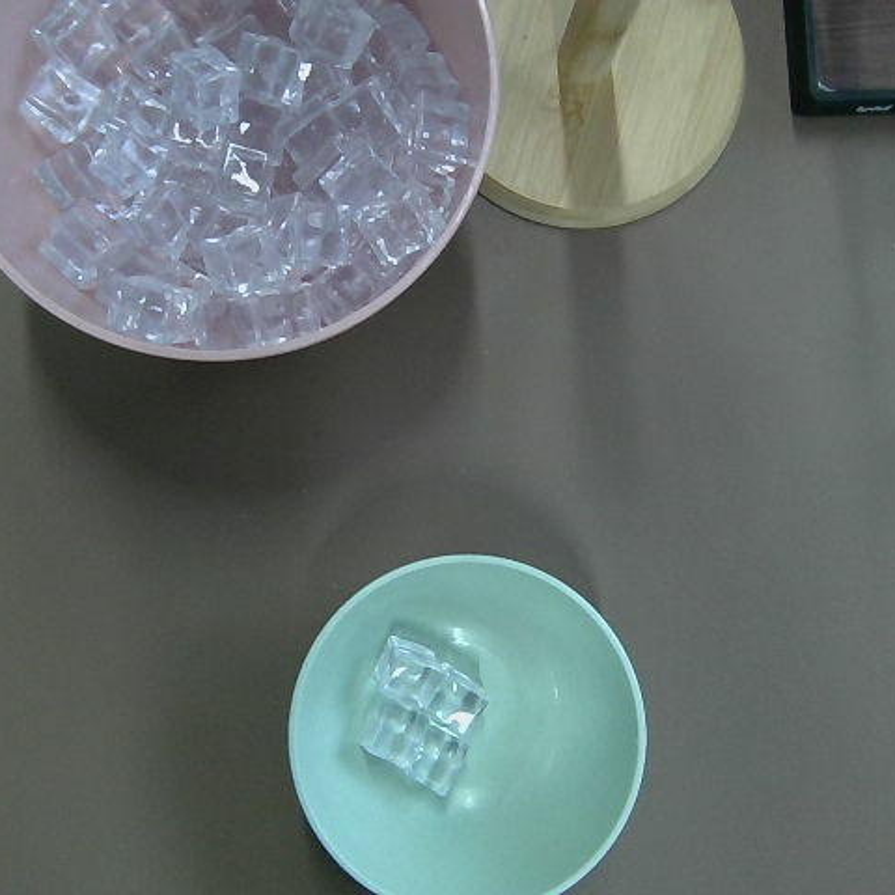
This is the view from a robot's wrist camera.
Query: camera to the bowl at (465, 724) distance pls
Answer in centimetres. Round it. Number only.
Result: 37
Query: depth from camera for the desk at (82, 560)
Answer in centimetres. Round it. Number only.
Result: 39
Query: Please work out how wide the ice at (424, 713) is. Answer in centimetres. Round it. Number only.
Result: 4
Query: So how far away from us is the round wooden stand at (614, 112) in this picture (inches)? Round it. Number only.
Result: 16
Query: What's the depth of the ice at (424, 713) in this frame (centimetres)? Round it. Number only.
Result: 37
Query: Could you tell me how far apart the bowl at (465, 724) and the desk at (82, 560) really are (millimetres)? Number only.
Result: 184
